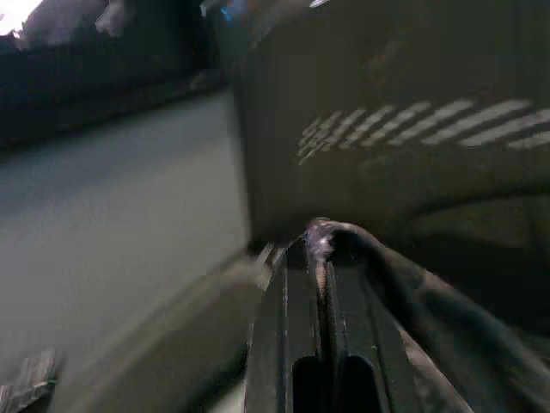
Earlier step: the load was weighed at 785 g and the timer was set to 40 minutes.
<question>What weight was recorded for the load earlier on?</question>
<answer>The load was recorded at 785 g.</answer>
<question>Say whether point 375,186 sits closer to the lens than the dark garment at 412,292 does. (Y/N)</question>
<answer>N</answer>
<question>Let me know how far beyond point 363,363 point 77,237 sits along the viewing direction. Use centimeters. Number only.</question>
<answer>37</answer>
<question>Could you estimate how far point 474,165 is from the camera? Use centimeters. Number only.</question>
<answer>20</answer>
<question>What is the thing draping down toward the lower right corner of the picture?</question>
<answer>It looks like a piece of dark, mottled fabric.</answer>
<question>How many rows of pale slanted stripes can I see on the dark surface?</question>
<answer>There is one row of pale slanted stripes.</answer>
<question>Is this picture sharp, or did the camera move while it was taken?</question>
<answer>It is dim and quite blurry, as if something was moving when it was taken.</answer>
